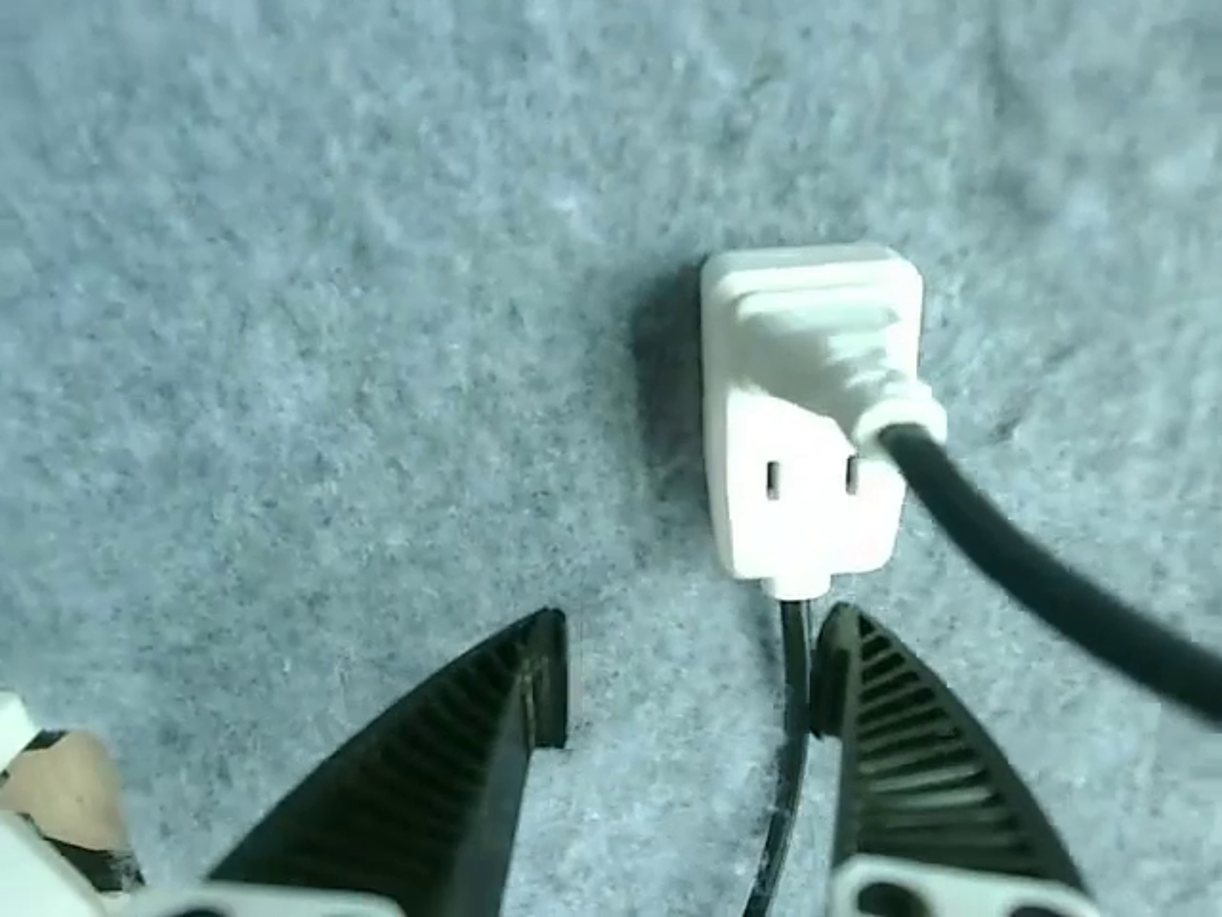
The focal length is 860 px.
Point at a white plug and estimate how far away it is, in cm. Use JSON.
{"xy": [812, 329], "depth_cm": 10.6}
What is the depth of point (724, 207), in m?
0.133
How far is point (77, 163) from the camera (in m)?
0.127
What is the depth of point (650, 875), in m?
0.193
